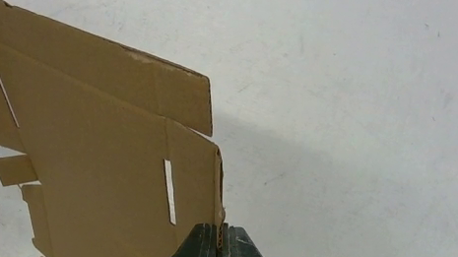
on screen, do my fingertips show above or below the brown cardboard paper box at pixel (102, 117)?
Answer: below
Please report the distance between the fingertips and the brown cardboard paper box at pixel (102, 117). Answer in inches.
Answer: 2.6
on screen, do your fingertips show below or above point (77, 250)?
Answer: above
